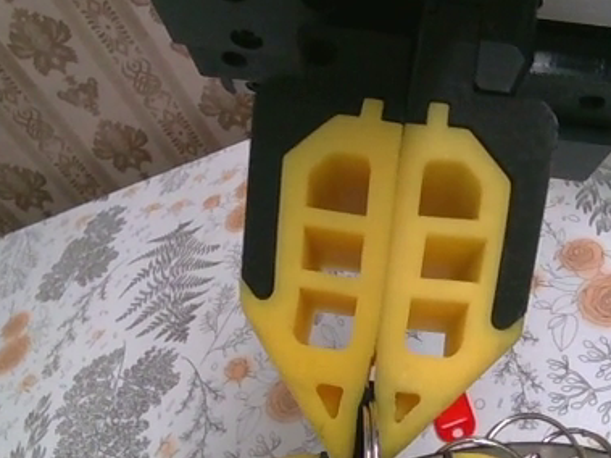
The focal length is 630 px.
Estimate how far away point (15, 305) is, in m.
0.60
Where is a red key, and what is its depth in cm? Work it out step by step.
Pixel: (463, 421)
Edges: (441, 439), (472, 409)
Size in pixels = sqrt((472 - 441)^2 + (439 - 409)^2) = 43 px
Physical size ≈ 2.4 cm
Distance = focal length * physical size / size in pixels = 630 * 2.4 / 43 = 35.2 cm
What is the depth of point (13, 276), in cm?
64.7
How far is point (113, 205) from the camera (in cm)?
67.7
